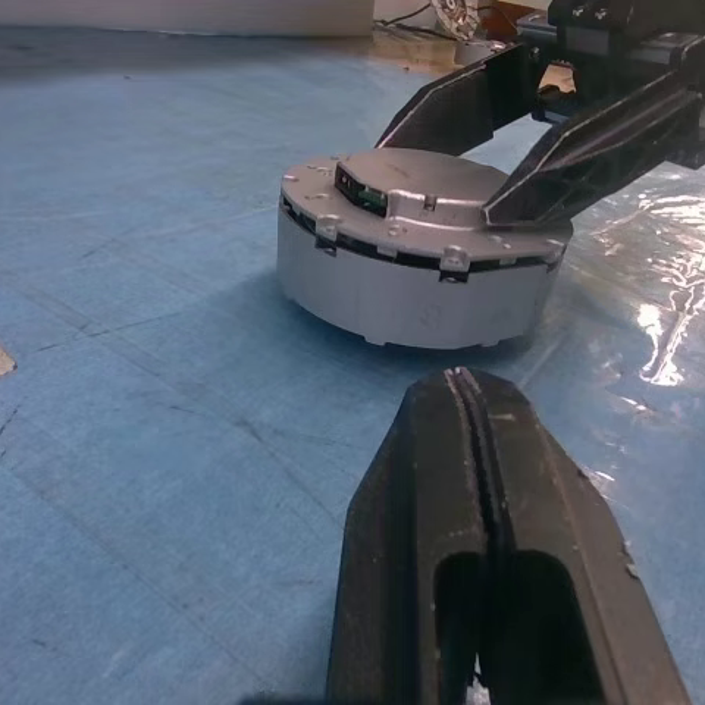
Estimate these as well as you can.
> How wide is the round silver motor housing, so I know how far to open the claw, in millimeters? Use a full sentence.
The breadth of the round silver motor housing is about 81 mm.
